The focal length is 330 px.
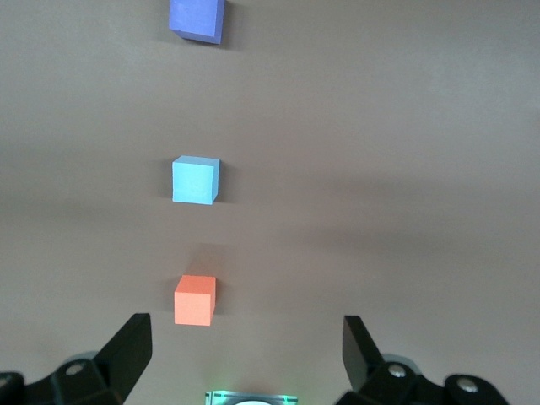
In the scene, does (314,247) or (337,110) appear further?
(314,247)

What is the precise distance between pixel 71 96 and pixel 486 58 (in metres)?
0.646

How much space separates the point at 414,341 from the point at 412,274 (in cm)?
15.4

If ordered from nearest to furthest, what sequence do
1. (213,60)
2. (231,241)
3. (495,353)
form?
(213,60) < (231,241) < (495,353)

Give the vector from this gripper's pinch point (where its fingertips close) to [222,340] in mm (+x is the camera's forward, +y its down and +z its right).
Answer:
(481, 211, -88)

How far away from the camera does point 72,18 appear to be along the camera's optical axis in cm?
47.1

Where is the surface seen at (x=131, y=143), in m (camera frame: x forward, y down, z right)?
(0.527, -0.097, -0.228)

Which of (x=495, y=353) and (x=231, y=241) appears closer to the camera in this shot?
(x=231, y=241)

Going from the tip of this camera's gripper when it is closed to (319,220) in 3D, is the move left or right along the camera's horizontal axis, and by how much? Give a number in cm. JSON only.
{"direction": "right", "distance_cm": 9.4}

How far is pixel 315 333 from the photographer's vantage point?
64.5cm

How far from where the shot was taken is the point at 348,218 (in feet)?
1.883

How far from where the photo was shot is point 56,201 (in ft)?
1.810

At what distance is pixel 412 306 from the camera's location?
0.631 meters

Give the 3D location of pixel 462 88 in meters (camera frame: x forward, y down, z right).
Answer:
(0.512, -0.183, 0.302)

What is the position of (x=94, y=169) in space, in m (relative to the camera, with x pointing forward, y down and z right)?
(0.537, -0.057, -0.295)

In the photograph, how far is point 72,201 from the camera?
55.2 centimetres

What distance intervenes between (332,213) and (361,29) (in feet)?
0.958

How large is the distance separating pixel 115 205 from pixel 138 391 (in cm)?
41.1

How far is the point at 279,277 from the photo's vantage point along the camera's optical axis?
605 millimetres

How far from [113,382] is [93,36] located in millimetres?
521

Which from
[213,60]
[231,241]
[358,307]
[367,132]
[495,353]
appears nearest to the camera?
[213,60]

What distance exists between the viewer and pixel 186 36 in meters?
0.464

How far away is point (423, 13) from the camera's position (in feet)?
1.574

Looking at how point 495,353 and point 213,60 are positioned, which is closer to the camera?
point 213,60

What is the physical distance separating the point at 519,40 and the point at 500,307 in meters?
0.481

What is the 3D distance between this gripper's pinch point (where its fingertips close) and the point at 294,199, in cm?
40.6

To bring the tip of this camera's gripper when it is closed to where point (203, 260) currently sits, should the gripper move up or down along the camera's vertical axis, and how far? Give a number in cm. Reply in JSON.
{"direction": "down", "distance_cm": 4.3}
